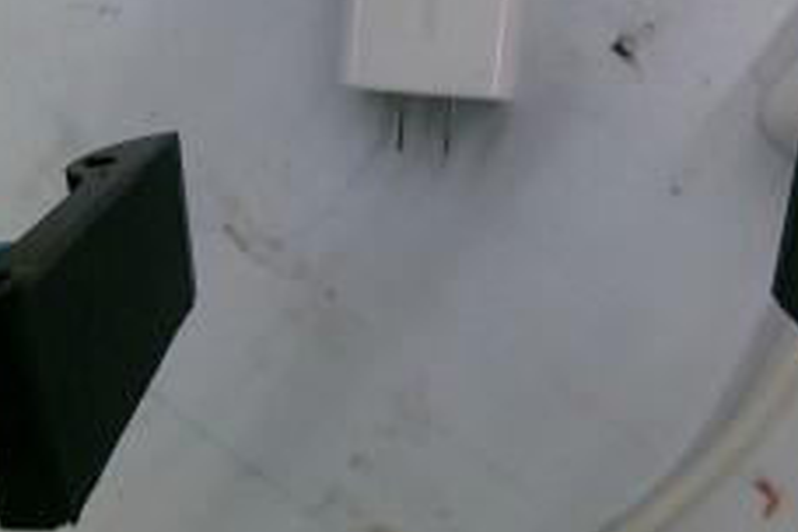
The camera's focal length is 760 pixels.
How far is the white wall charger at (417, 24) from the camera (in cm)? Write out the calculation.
Real span ≈ 4.3 cm
Opposite edges: (348, 19), (516, 32)
Apparent span = √((516 - 348)² + (32 - 19)²) = 169 px
Distance from the camera = focal length × real span / apparent span = 760 × 4.3 / 169 = 19.3 cm
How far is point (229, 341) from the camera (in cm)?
23.0
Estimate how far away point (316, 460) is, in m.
0.230
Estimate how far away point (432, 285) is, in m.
0.224
